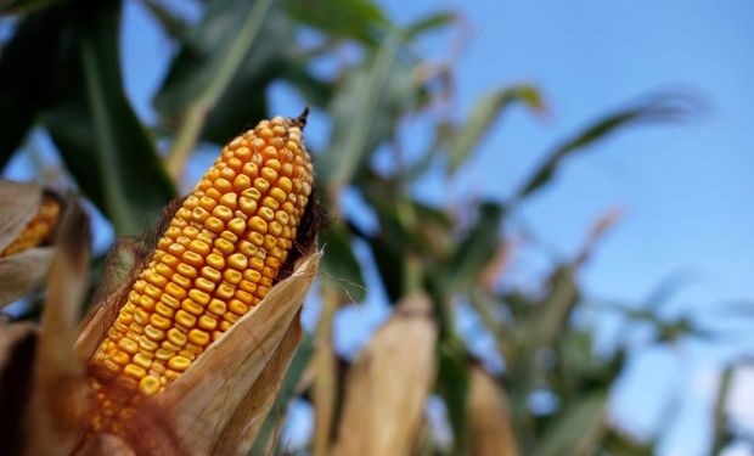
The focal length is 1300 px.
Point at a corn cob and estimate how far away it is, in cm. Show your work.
Position in the image: (213, 257)
Opposite edges: (101, 400), (303, 116)
Apparent span = sqrt((303 - 101)**2 + (400 - 116)**2) = 349 px
True span ~ 14.5 cm
Depth = focal length * true span / apparent span = 1300 * 14.5 / 349 = 54.0 cm
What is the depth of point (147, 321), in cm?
53.4
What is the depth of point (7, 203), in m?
0.629
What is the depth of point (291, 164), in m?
0.550
